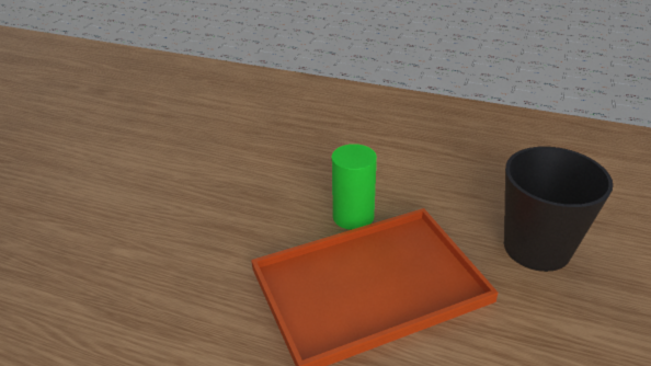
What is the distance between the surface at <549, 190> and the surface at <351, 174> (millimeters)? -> 171
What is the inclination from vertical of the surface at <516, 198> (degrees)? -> 9
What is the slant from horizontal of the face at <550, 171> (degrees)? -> 81
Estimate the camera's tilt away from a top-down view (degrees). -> 53
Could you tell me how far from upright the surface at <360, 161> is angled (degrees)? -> 90
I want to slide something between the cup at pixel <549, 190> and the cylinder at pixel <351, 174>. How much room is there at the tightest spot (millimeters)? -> 104
